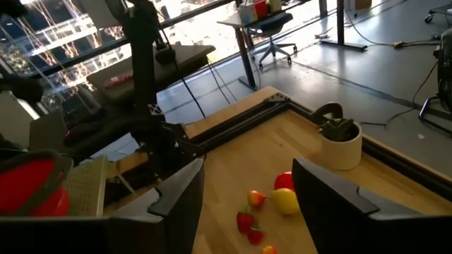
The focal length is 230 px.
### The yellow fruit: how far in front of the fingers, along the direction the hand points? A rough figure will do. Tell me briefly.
About 232 millimeters along the axis.

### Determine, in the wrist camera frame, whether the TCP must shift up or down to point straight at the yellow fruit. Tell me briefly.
Looks like down.

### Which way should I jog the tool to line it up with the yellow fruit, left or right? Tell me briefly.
Right!

